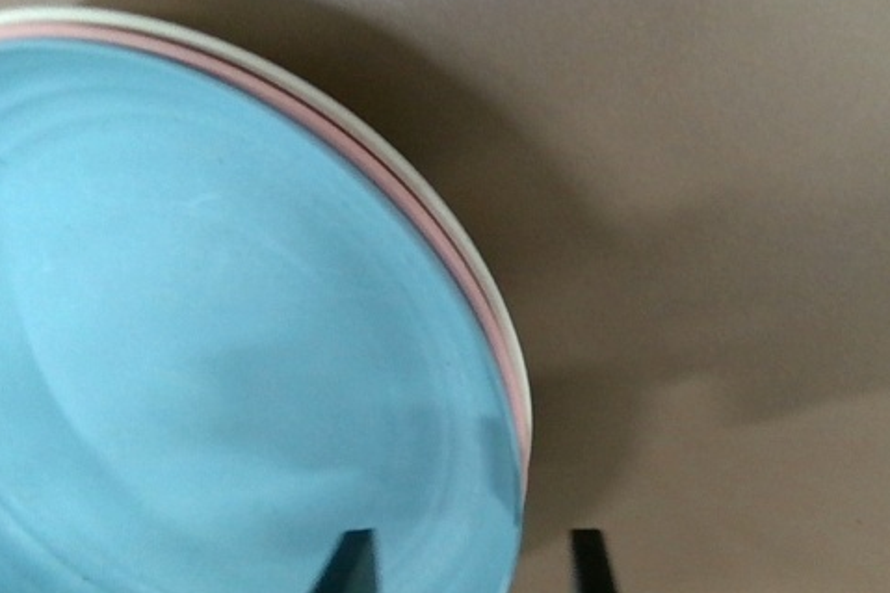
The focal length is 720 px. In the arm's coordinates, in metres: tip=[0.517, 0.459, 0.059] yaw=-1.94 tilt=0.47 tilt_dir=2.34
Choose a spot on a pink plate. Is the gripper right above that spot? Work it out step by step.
Pink plate: pixel (480, 298)
Going straight down, the gripper lands at: (490, 508)
Offset right in the picture: about -0.001 m
Offset up in the picture: about 0.059 m
Picture right, in the arm's axes = (cos(yaw), sin(yaw)) = (cos(-1.94), sin(-1.94)) = (-0.361, -0.933)
Picture up, in the arm's axes = (-sin(yaw), cos(yaw)) = (0.933, -0.361)
Move = offset right * picture right + offset up * picture up = -0.001 * (-0.361, -0.933) + 0.059 * (0.933, -0.361) = (0.055, -0.020) m
Target = tip + move = (0.517, 0.459) + (0.055, -0.020) = (0.572, 0.439) m
Length of the move = sqrt(0.055^2 + (-0.020)^2) = 0.059 m
Lined up (within 0.02 m)? 0.059 >= 0.02, so no
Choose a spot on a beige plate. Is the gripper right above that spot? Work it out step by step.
Beige plate: pixel (400, 168)
Going straight down, the gripper lands at: (490, 508)
Offset right in the picture: about -0.019 m
Offset up in the picture: about 0.084 m
Picture right, in the arm's axes = (cos(yaw), sin(yaw)) = (cos(-1.94), sin(-1.94)) = (-0.361, -0.933)
Picture up, in the arm's axes = (-sin(yaw), cos(yaw)) = (0.933, -0.361)
Move = offset right * picture right + offset up * picture up = -0.019 * (-0.361, -0.933) + 0.084 * (0.933, -0.361) = (0.085, -0.013) m
Target = tip + move = (0.517, 0.459) + (0.085, -0.013) = (0.602, 0.446) m
Length of the move = sqrt(0.085^2 + (-0.013)^2) = 0.086 m
Lined up (within 0.02 m)? 0.086 >= 0.02, so no
